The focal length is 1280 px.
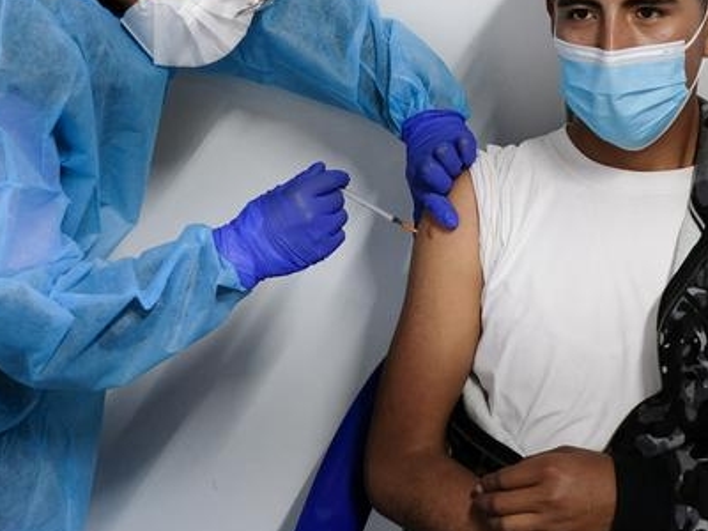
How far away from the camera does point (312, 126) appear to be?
1993mm

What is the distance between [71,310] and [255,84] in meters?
0.65

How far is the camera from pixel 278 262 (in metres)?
1.57

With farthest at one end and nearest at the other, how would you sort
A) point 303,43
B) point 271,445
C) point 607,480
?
point 271,445 > point 303,43 > point 607,480

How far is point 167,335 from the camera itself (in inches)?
59.8

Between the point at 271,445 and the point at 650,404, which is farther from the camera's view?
the point at 271,445

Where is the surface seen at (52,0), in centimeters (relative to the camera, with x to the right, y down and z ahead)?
(-36, -32, 155)

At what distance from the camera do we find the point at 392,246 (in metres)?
2.01

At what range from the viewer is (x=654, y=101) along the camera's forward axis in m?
1.50

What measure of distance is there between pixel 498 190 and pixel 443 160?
0.08m

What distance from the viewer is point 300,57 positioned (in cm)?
181

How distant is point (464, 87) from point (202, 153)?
43cm

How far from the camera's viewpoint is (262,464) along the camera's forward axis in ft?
7.02

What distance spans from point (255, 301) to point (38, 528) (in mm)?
512

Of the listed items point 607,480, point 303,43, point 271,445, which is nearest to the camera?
point 607,480

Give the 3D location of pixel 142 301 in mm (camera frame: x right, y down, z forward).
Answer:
(-241, 40, 1487)

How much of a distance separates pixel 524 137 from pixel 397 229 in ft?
0.81

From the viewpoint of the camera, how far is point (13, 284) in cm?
142

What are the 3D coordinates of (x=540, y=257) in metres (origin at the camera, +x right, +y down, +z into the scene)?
(0.24, -0.01, 1.62)

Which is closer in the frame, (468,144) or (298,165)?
(468,144)

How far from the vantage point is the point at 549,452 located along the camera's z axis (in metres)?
1.52

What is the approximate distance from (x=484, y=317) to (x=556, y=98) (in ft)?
1.47

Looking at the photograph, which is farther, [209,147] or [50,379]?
[209,147]
